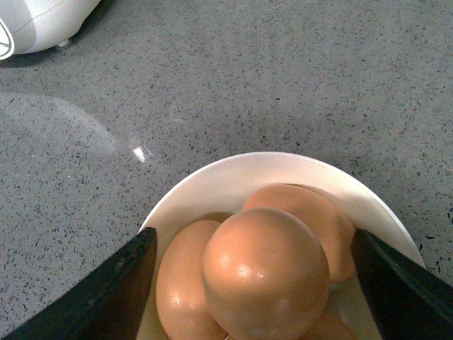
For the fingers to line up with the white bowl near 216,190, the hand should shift 1.3 centimeters left.
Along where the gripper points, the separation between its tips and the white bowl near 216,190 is 4.1 centimeters.
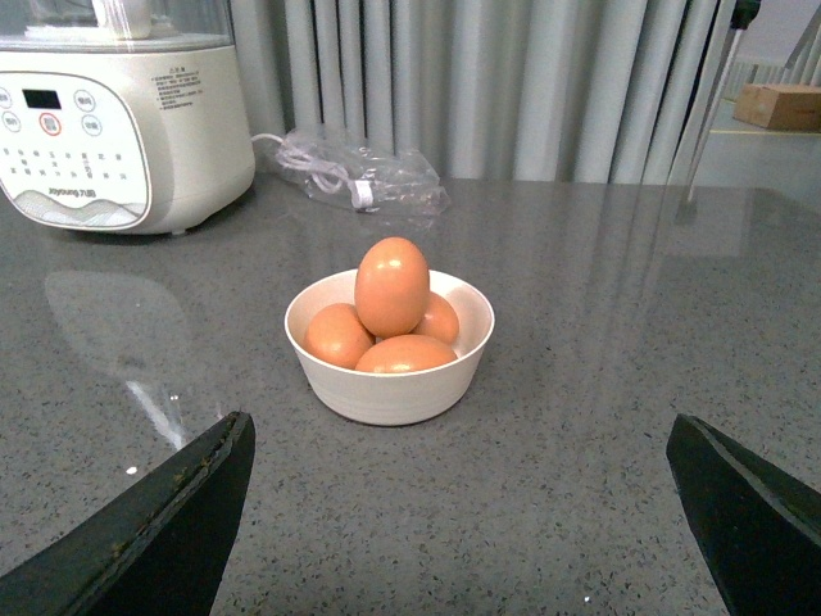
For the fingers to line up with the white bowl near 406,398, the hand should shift 1.1 centimeters left.
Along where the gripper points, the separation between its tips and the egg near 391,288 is 16.8 centimeters.
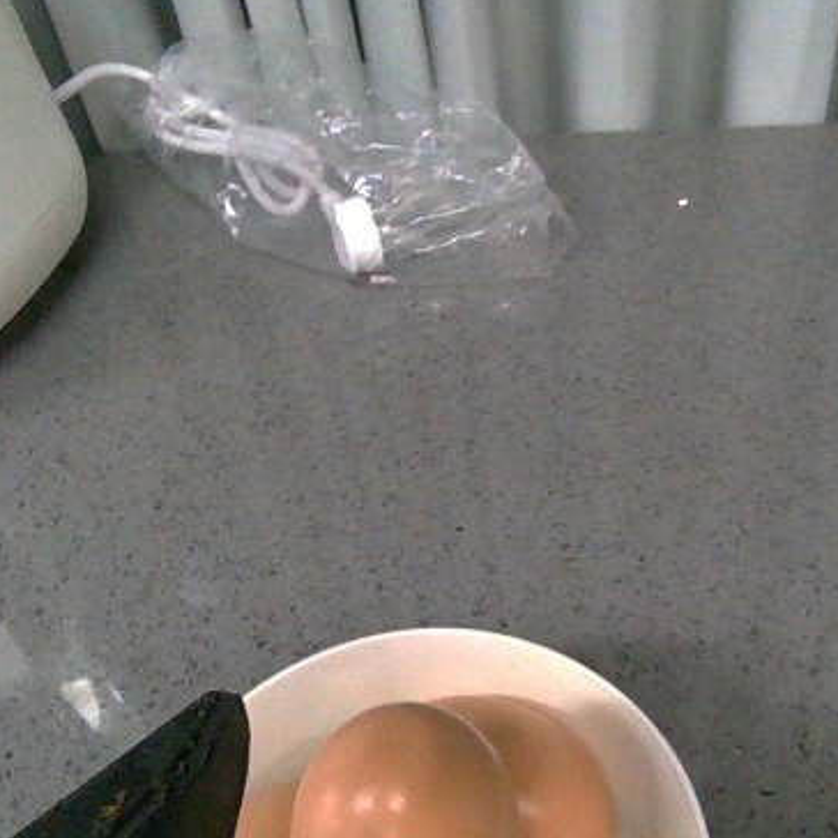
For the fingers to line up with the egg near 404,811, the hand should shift 2.9 centimeters left.
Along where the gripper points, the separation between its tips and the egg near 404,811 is 3.3 centimeters.
